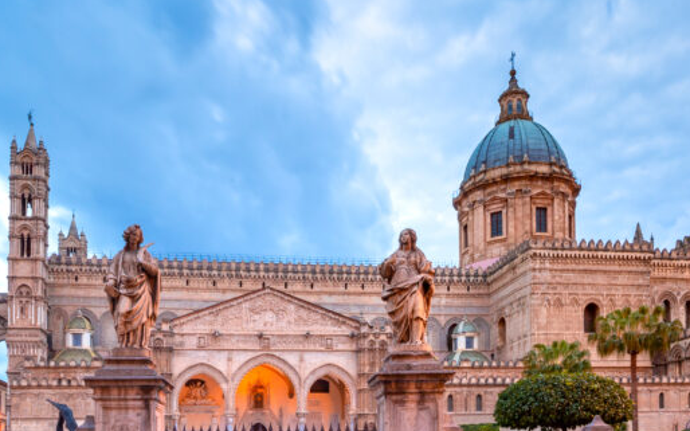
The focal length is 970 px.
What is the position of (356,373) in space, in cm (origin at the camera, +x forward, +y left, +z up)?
(5833, -65, -948)

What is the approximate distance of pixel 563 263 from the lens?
216 ft

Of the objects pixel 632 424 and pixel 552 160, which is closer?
pixel 632 424

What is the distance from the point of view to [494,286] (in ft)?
236

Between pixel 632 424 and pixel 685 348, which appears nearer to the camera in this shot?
pixel 632 424

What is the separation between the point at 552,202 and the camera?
244ft

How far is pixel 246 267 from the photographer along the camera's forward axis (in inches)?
2712

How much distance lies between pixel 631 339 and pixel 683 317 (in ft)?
63.7

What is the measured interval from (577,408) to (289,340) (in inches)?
948

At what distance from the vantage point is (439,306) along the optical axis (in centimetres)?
7142

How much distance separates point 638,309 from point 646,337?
240 inches

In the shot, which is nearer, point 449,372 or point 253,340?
point 449,372

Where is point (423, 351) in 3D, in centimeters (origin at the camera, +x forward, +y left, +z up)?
(1339, -107, -186)

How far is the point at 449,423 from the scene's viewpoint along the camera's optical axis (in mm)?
13827

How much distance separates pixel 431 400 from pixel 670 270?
203 ft

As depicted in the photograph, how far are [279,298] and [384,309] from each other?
12.5 meters

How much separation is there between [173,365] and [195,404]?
3176 mm

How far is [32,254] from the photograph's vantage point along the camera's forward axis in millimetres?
62631

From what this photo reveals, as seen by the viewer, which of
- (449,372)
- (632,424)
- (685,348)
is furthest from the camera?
(685,348)

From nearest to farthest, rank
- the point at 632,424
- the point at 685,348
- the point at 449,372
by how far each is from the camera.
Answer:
the point at 449,372 → the point at 632,424 → the point at 685,348

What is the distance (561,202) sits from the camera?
245ft

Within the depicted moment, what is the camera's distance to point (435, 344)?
2815 inches

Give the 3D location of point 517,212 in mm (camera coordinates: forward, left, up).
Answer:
(74558, -13039, 206)
